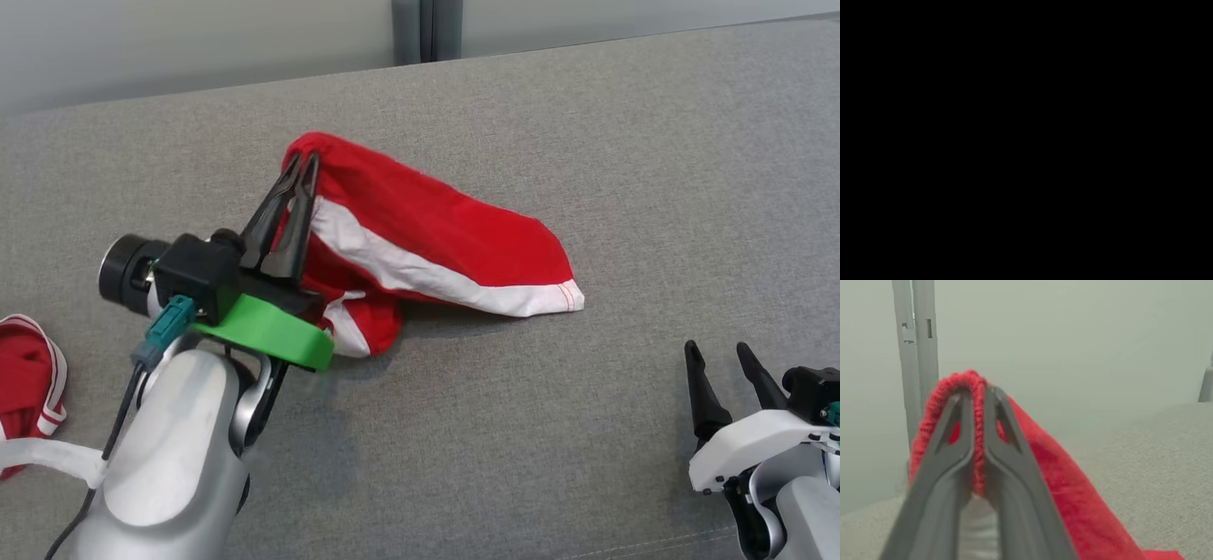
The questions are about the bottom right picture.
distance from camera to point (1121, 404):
1059 mm
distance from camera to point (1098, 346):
928 mm
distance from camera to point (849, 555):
320 mm
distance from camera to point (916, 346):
638 mm
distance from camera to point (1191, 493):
434 mm
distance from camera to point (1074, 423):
965 mm
